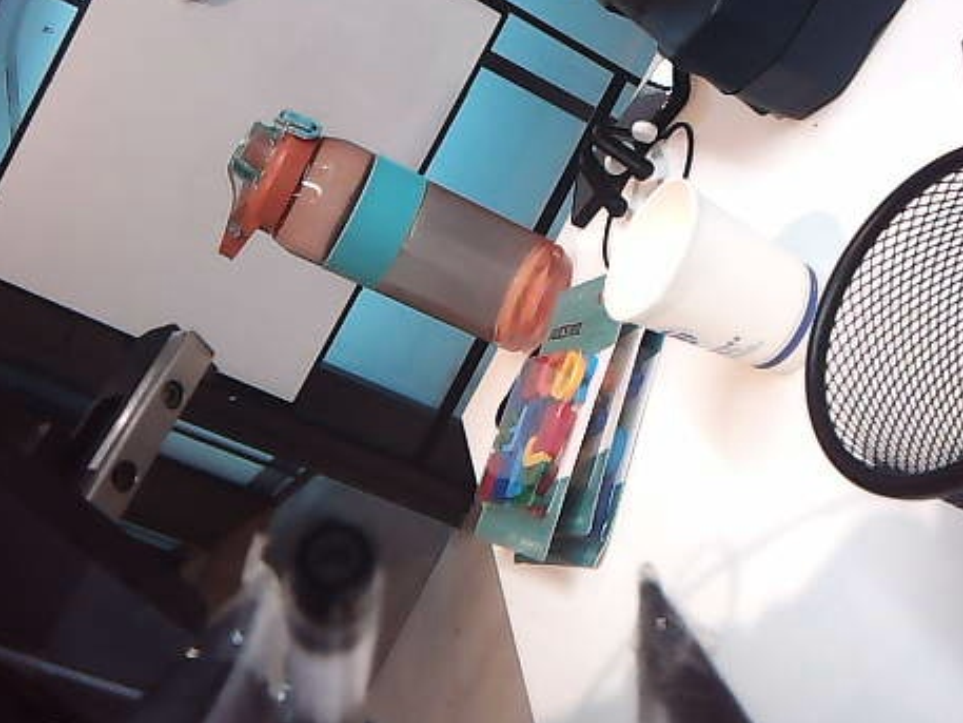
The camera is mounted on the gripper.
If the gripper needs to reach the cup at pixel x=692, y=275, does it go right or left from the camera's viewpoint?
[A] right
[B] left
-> [A] right
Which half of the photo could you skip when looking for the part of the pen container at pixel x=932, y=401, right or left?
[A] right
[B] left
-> [B] left
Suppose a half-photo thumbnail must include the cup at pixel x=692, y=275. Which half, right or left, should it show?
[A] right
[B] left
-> [A] right
